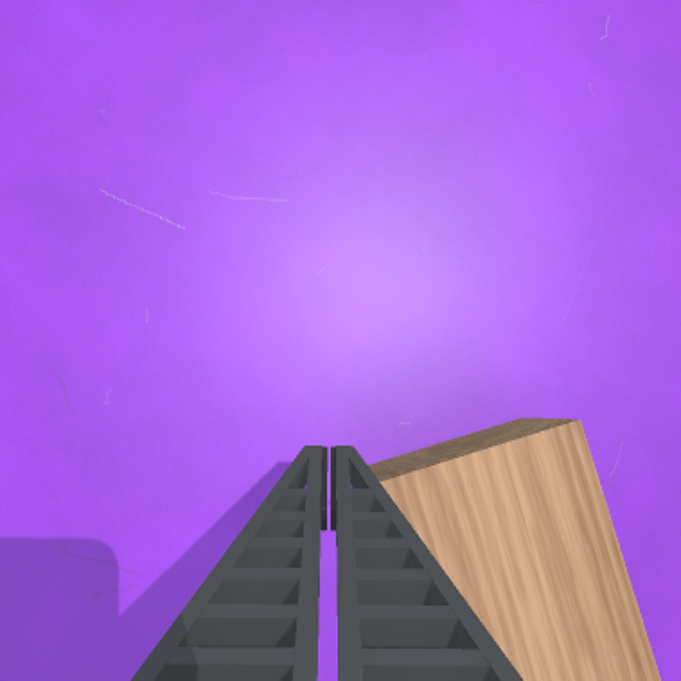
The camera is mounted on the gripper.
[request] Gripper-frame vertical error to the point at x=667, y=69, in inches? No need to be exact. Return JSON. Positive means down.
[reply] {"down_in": -4}
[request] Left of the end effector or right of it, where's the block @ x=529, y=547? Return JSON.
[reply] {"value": "right"}
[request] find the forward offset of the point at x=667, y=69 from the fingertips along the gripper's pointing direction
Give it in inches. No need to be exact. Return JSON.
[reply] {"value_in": 3}
